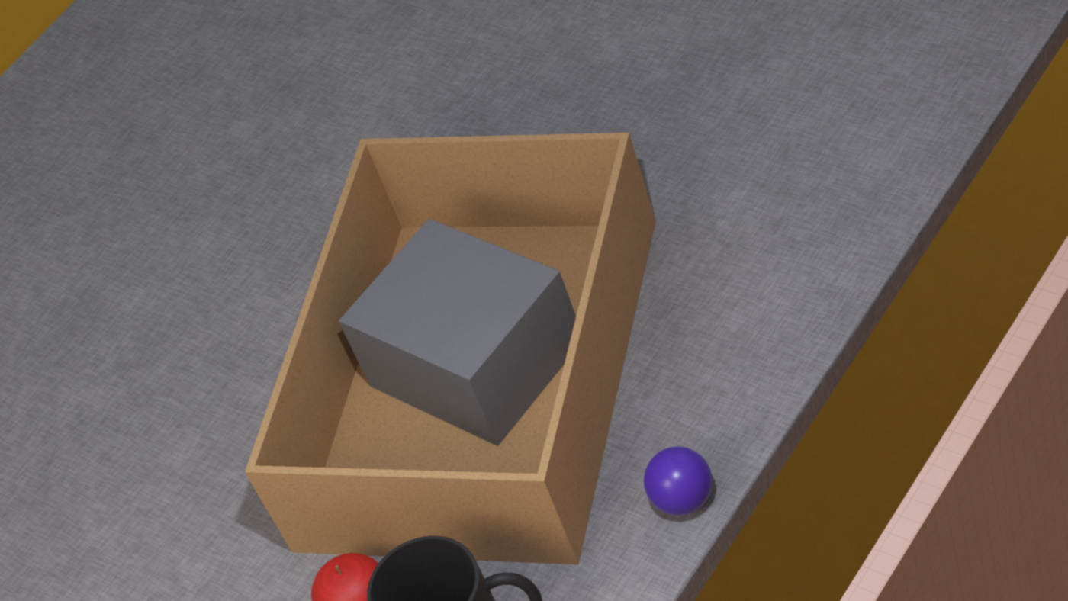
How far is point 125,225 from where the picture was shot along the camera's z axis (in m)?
2.187

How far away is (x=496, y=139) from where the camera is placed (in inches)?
77.05

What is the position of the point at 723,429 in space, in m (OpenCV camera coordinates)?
(0.162, 0.110, 1.833)

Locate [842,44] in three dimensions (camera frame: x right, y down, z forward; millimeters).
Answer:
(302, -250, 2101)

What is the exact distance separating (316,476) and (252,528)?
6.38 inches

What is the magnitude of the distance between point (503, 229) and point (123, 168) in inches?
17.77

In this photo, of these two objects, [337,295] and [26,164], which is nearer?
[337,295]

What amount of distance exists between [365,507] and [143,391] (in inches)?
13.82

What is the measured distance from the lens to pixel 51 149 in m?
2.294

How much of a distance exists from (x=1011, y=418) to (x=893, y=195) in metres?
0.531

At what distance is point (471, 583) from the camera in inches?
67.98

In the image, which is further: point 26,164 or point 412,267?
point 26,164

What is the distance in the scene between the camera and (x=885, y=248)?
1.919 metres

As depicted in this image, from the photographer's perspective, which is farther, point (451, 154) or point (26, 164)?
point (26, 164)

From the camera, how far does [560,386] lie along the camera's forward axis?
175.0cm

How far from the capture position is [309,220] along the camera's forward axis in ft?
6.970

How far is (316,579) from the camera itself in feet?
5.792
